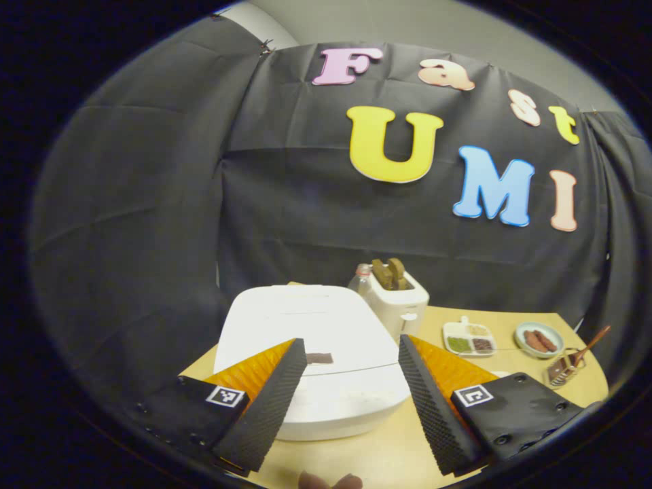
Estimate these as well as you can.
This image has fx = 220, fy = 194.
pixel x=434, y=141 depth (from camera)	64 cm
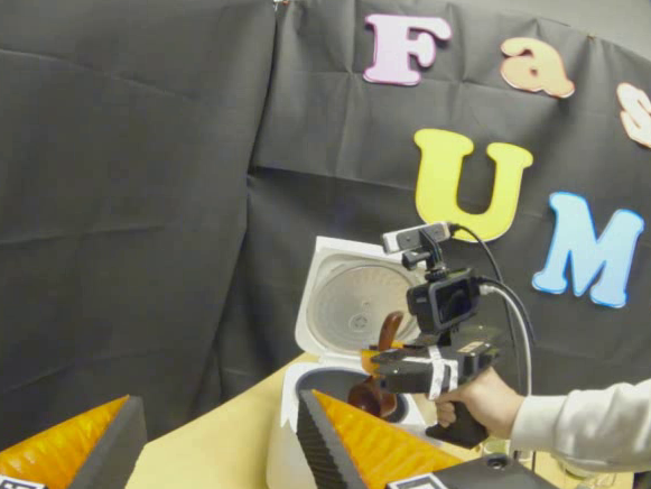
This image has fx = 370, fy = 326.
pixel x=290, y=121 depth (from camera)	115 cm
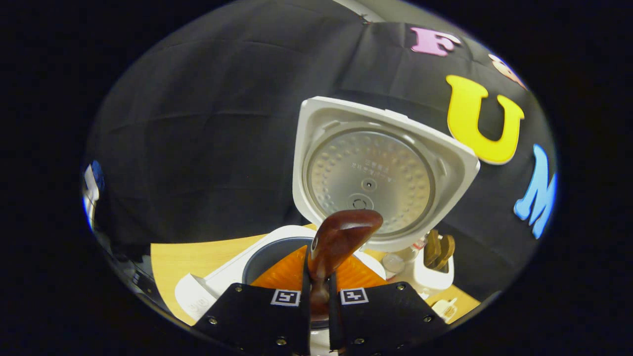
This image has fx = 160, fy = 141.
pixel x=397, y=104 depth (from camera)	50 cm
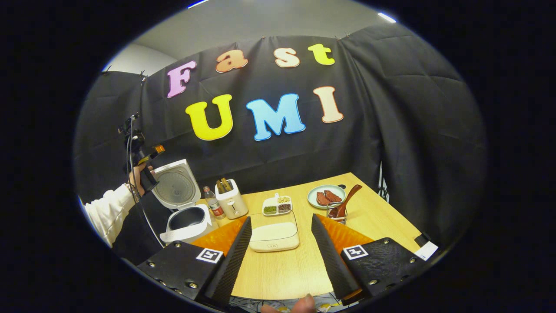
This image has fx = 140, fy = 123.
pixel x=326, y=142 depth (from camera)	94 cm
